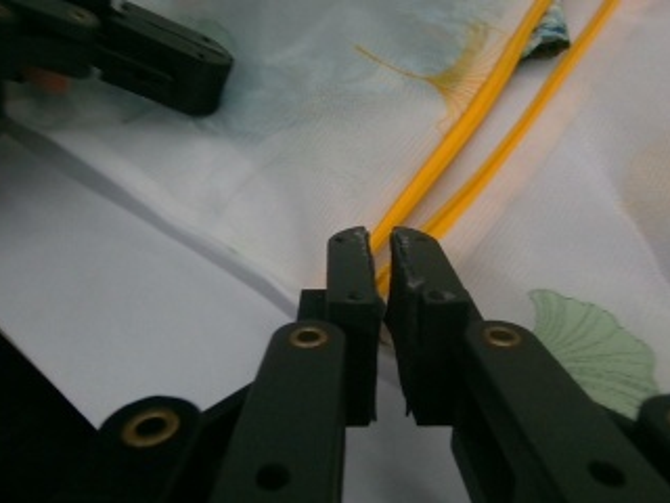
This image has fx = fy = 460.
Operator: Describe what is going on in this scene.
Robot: A black gripper with two jaws reaches in from the bottom, at the end of a looped yellow-orange cord or strip. Beneath is a pale cloth printed with fan-shaped leaves, next to a plain white surface. Part of another black mechanical piece shows at the upper left.
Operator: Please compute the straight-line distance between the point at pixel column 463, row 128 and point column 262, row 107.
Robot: 7.6 centimetres.
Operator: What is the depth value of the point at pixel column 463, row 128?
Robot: 15.2 centimetres.
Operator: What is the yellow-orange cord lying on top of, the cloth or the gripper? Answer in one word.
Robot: Cloth
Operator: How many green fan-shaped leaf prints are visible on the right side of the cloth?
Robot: There is one green leaf print.
